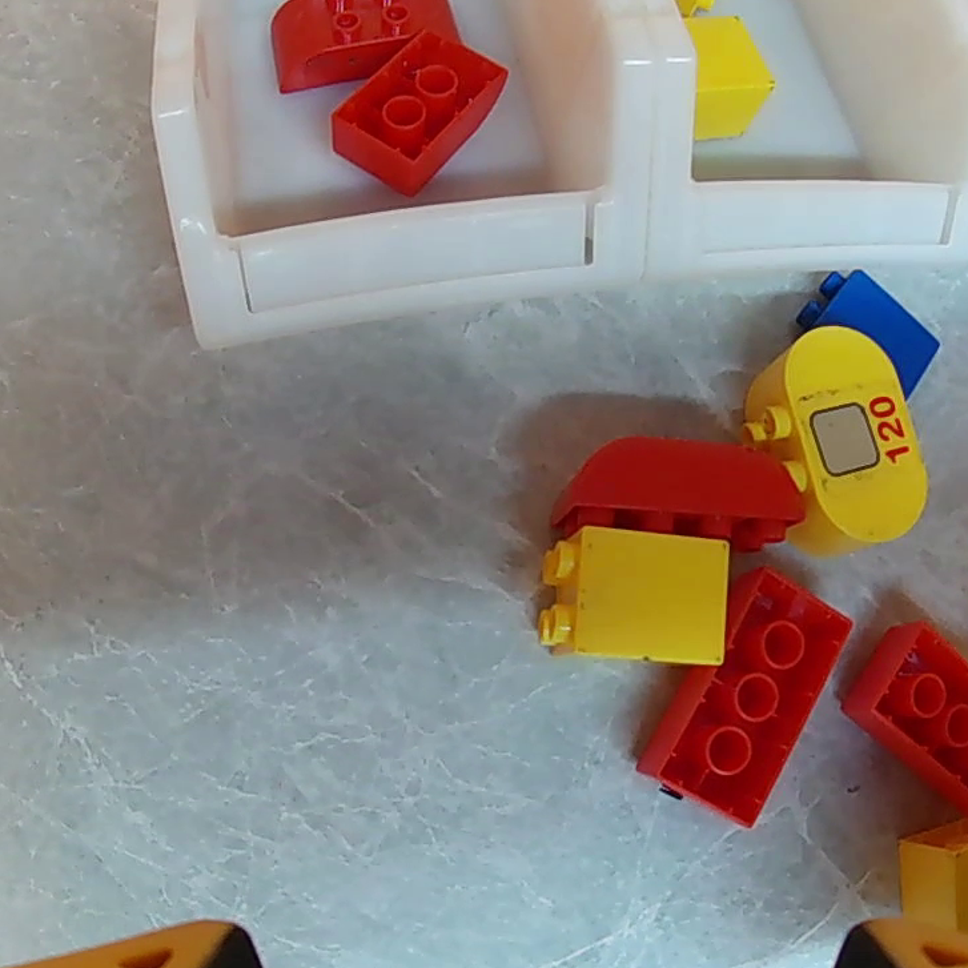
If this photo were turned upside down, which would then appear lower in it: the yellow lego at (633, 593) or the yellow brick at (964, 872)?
the yellow lego
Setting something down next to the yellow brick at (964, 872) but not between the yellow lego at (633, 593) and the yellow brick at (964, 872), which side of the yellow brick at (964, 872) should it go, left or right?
right
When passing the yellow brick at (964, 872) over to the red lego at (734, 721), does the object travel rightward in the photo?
no
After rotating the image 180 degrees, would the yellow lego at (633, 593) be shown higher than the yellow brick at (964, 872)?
no
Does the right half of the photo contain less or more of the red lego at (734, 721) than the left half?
more
